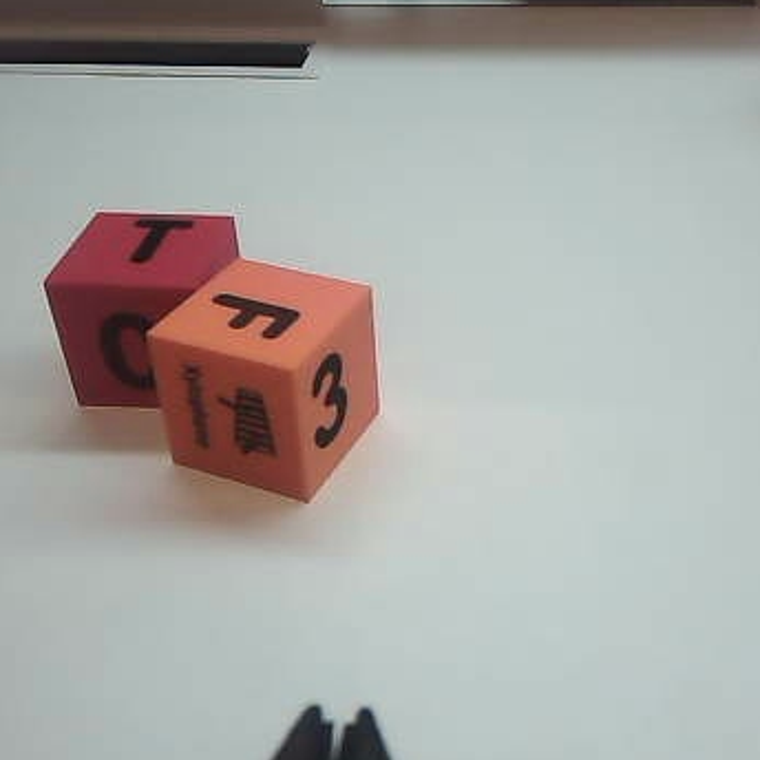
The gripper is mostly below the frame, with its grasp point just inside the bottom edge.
lateral gap from the fingertips to the red-pink block at (124, 301):
left 9.7 centimetres
left or right from the fingertips to the orange letter block at (266, 378):
left
forward distance from the gripper tips along the tool axis to the red-pink block at (124, 301):
22.5 centimetres
range to the orange letter block at (266, 378):
28.9 centimetres
